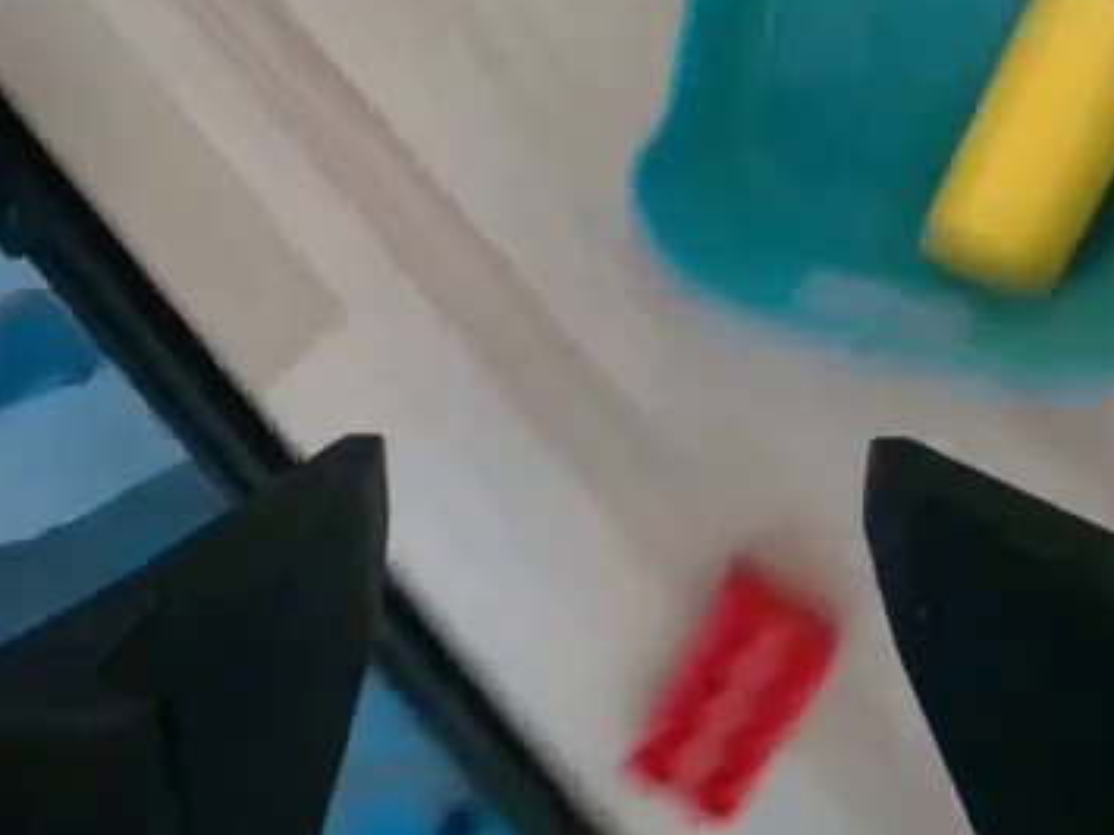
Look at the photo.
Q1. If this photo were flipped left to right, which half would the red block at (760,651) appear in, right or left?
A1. left

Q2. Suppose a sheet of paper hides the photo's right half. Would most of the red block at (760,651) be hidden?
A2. yes

